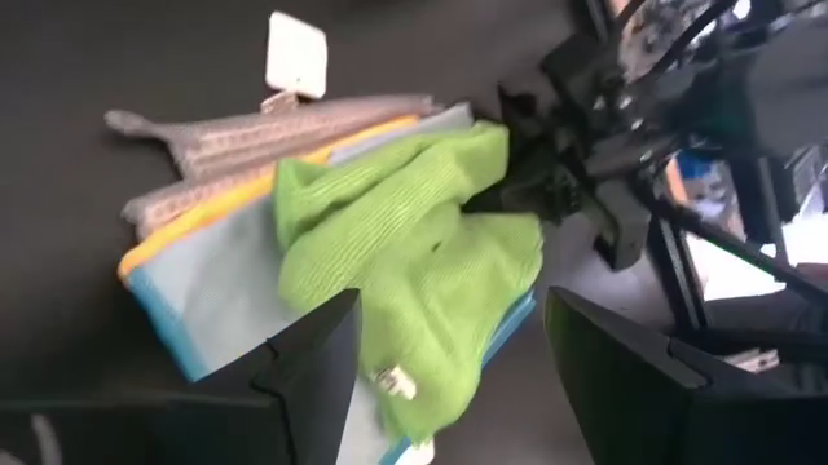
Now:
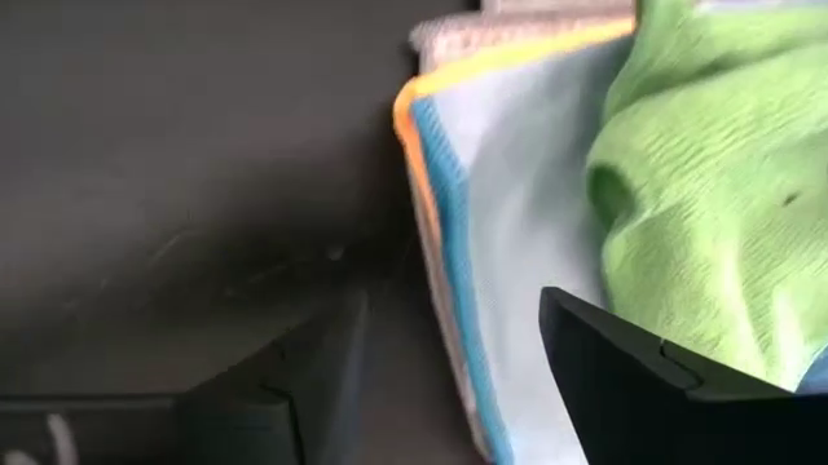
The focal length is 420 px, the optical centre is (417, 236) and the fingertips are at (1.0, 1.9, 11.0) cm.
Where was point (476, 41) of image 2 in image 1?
[181, 204]
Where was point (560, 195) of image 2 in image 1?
[268, 308]
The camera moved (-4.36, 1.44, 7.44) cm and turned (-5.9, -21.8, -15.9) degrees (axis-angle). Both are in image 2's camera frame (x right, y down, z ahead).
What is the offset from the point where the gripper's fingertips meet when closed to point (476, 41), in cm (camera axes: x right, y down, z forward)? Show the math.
Match in image 1: (181, 204)
Lens distortion: small
With the camera's turn undone = (181, 204) rotated by (5.9, 21.8, 15.9) degrees = (378, 130)
Shift in x = 378 − 476 = -98 px
Pixels from centre = 378 − 417 = -39 px
Depth = (focal length × move right − pixels from centre × move ahead) / shift = (420 × (-4.36) − (-39) × 7.44) / (-98) = (-1831.2 − (-290.16)) / (-98) = -1541.04 / (-98) = 15.7 cm
Right of the camera = (x − centre x) × depth / focal length = (476 − 417) × 15.7 / 420 = 2.2 cm
Down from the camera = (y − centre y) × depth / focal length = (41 − 236) × 15.7 / 420 = -7.3 cm
From the fingertips = (right, down, depth) − fingertips = (2.2, -7.3, 15.7) − (1.0, 1.9, 11.0) = (1.2, -9.2, 4.7) cm
Would closing now pinch that exact spot? no
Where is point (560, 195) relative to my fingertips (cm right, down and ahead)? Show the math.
Match in image 1: (268, 308)
Lens distortion: small
With the camera's turn undone = (268, 308) rotated by (5.9, 21.8, 15.9) degrees = (425, 242)
Shift in x = 425 − 560 = -135 px
Pixels from centre = 425 − 417 = 8 px
Depth = (focal length × move right − pixels from centre × move ahead) / shift = (420 × (-4.36) − 8 × 7.44) / (-135) = (-1831.2 − 59.52) / (-135) = -1890.72 / (-135) = 14.0 cm
Right of the camera = (x − centre x) × depth / focal length = (560 − 417) × 14.0 / 420 = 4.8 cm
Down from the camera = (y − centre y) × depth / focal length = (195 − 236) × 14.0 / 420 = -1.4 cm
From the fingertips = (right, down, depth) − fingertips = (4.8, -1.4, 14.0) − (1.0, 1.9, 11.0) = (3.8, -3.3, 3.0) cm
Would closing now pinch that exact spot? no
